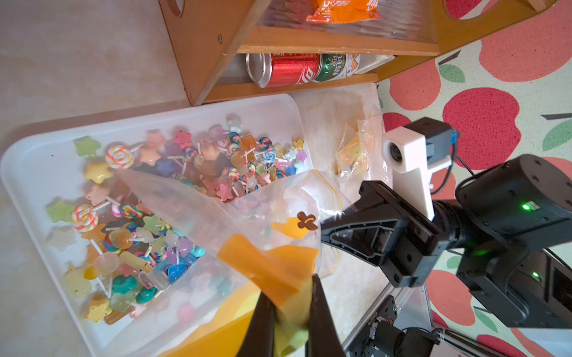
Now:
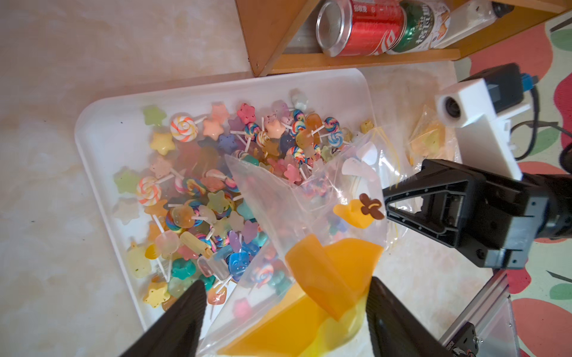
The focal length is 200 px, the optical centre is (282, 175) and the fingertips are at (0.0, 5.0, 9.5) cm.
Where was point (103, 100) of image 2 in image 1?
[32, 137]
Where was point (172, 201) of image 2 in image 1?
[110, 225]
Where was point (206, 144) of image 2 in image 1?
[143, 170]
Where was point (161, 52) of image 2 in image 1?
[93, 86]
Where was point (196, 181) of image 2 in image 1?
[132, 207]
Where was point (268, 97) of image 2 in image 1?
[205, 122]
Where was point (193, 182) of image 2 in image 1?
[129, 208]
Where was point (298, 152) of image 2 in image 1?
[232, 171]
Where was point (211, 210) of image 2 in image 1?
[148, 231]
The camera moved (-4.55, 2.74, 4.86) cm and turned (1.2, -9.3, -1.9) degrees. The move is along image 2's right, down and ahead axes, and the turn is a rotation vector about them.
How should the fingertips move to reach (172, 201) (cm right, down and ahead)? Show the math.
In image 1: (110, 225)
Lens distortion: small, but non-square pixels can throw off triangulation
Depth ≈ 21.0 cm
Right of the camera = (x − centre x) × depth ÷ focal length = (172 − 282) × 21.0 ÷ 200 = -11.6 cm
Down from the camera = (y − centre y) × depth ÷ focal length = (201 − 175) × 21.0 ÷ 200 = 2.7 cm
From the fingertips = (right, down, depth) − fingertips = (-11.6, 2.7, 21.0) − (0.0, 5.0, 9.5) = (-11.6, -2.3, 11.5) cm
Would closing now pinch that exact spot? no
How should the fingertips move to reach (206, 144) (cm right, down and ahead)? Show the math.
In image 1: (143, 170)
Lens distortion: small, but non-square pixels can throw off triangulation
Depth ≈ 23.3 cm
Right of the camera ≈ -8.8 cm
Down from the camera ≈ -3.3 cm
From the fingertips = (right, down, depth) − fingertips = (-8.8, -3.3, 23.3) − (0.0, 5.0, 9.5) = (-8.8, -8.3, 13.8) cm
Would closing now pinch that exact spot? no
